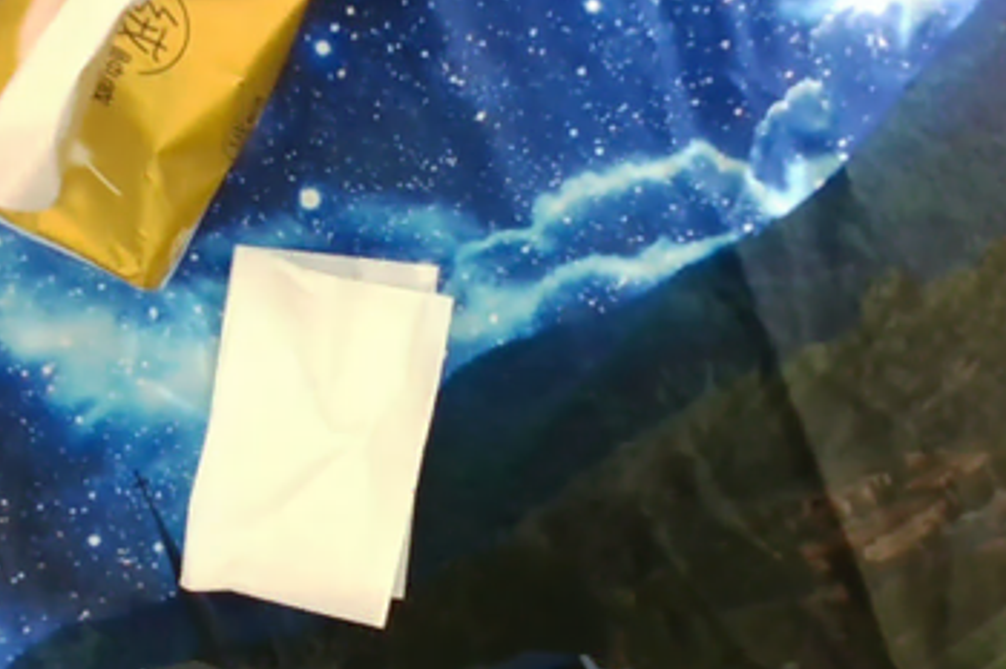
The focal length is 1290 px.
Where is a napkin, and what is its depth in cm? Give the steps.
Pixel: (337, 317)
Edge pixels: (287, 603), (346, 258)
Apparent span = sqrt((346 - 287)^2 + (603 - 258)^2) = 350 px
True span: about 13.5 cm
Distance = focal length * true span / apparent span = 1290 * 13.5 / 350 = 49.8 cm
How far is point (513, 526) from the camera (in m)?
0.506
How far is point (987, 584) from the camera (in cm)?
52.3
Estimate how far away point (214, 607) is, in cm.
49.9
